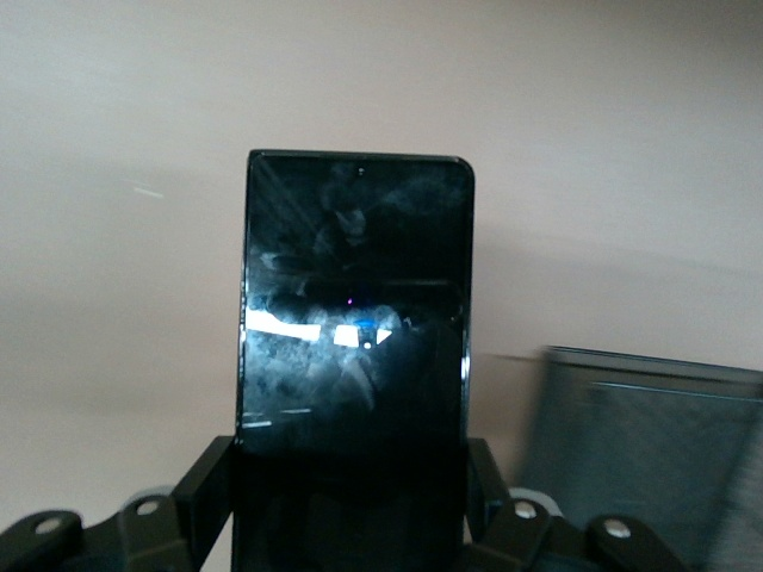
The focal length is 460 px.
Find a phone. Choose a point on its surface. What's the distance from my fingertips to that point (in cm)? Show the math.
Where the fingertips would meet: pixel (354, 455), depth ≈ 16.4 cm
Phone: pixel (355, 274), depth ≈ 15.5 cm
Forward = object depth - fingertip depth = 15.5 - 16.4 = -0.9 cm
Right of the fingertips ≈ 0.1 cm
Down from the fingertips ≈ -6.4 cm
Distance = sqrt(forward^2 + right^2 + down^2) = sqrt((-0.9)^2 + 0.1^2 + (-6.4)^2) = 6.5 cm
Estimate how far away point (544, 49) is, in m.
0.322
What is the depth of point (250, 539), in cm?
15.2
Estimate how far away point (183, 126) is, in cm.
29.2
